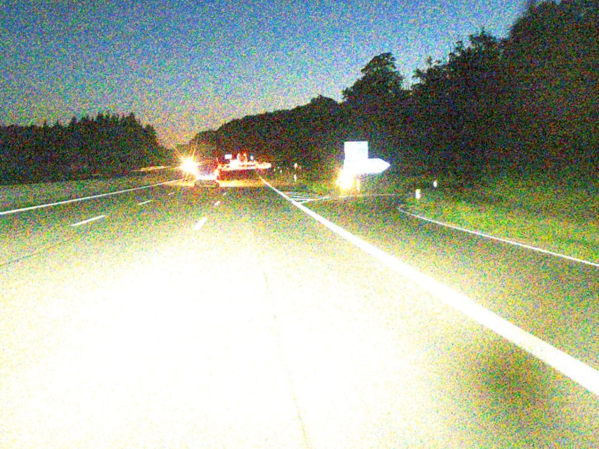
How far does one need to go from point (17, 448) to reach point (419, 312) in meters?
6.50

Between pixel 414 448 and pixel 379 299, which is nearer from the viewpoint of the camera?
pixel 414 448

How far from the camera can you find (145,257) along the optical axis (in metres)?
17.8

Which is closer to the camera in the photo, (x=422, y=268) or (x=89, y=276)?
(x=89, y=276)

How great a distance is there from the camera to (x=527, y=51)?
46.9 metres

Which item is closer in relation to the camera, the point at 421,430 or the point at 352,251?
the point at 421,430

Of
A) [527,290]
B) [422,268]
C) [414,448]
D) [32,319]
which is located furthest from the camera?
[422,268]

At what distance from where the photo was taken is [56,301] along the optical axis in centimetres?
1167

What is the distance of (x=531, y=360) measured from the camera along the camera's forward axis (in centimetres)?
837

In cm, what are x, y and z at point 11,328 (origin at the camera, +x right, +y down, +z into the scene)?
(-280, 96, 960)

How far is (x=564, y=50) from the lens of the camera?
47.4 m

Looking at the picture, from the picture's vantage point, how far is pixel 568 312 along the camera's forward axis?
1140 cm

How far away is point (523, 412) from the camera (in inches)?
258

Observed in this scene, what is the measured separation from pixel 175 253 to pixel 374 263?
390 centimetres

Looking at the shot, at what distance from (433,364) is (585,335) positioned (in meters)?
2.33

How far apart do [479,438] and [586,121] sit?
33324 mm

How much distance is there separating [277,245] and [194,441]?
15364mm

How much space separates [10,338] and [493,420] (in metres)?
4.73

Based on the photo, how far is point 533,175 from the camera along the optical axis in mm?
42820

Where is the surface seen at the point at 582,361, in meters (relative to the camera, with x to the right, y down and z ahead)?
(2.33, 1.07, 8.36)

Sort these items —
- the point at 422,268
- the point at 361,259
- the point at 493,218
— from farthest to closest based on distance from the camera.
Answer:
the point at 493,218
the point at 361,259
the point at 422,268

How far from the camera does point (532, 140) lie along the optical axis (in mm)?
43038

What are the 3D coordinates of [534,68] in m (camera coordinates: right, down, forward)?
(10.92, -6.91, 46.26)
